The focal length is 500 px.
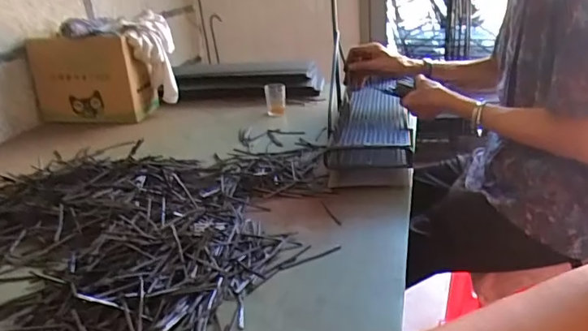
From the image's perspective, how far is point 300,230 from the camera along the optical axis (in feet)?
2.530

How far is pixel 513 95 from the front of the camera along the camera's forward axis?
0.848m

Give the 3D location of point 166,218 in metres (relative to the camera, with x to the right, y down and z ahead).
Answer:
(-0.193, 0.080, 0.756)

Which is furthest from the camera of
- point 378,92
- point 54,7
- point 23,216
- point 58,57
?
point 54,7

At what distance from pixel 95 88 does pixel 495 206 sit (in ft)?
3.731

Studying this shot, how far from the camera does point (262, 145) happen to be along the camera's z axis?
46.72 inches

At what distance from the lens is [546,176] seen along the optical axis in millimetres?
828

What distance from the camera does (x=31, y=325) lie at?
62.3cm

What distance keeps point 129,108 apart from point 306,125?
1.755 feet

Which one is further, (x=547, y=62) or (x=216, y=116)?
(x=216, y=116)

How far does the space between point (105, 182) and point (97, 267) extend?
30.3cm

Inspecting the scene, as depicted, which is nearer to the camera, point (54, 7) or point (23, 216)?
point (23, 216)

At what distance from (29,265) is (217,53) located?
1.727 metres

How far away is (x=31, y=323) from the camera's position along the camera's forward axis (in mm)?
627

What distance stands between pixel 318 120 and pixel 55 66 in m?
0.770

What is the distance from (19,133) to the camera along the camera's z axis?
4.674 ft

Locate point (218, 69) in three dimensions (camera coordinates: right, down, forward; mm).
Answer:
(-244, -313, 1626)

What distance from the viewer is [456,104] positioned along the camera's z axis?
0.921 meters

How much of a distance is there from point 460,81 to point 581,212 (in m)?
0.404

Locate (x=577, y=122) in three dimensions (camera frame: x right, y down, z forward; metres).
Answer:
(0.406, -0.062, 0.716)

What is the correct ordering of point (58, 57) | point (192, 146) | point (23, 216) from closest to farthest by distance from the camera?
1. point (23, 216)
2. point (192, 146)
3. point (58, 57)

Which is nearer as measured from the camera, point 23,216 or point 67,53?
point 23,216

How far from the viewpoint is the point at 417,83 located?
0.977 m
